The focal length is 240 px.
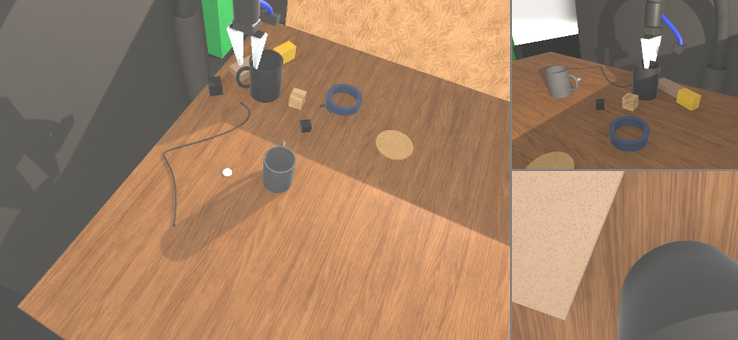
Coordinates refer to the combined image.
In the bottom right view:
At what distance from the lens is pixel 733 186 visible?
5.82 inches

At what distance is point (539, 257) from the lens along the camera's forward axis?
5.44 inches

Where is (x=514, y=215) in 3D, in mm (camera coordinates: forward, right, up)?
(132, -59, 21)

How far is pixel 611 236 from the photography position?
15.8cm

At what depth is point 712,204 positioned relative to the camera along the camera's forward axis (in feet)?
0.496

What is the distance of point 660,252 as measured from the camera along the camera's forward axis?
0.479 ft

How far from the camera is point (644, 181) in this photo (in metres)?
0.148

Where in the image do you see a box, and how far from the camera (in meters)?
[554,214], 0.131 meters

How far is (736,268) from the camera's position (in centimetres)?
11.2

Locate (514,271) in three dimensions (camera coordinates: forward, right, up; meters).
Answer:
(0.141, -0.064, -0.009)

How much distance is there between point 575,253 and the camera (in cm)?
13.7

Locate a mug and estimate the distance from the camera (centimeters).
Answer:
(706, 334), 6.4 centimeters
